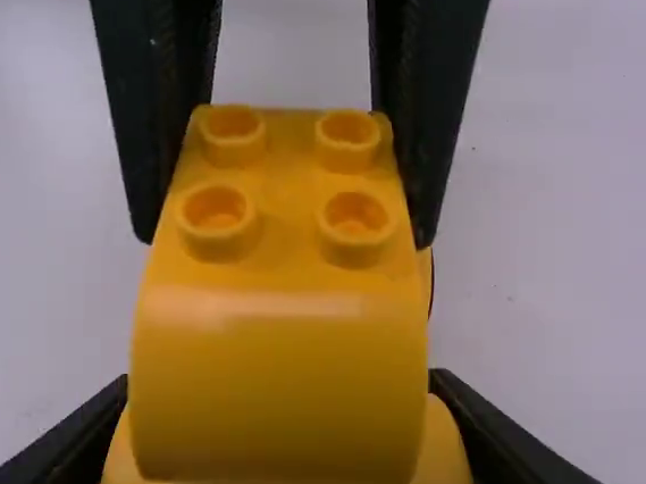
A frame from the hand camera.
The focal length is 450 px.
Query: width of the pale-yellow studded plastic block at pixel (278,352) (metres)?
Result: Roughly 0.032 metres.
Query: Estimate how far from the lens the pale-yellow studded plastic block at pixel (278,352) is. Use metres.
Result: Roughly 0.048 metres.
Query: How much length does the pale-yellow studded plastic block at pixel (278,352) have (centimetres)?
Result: Roughly 5.3 centimetres.
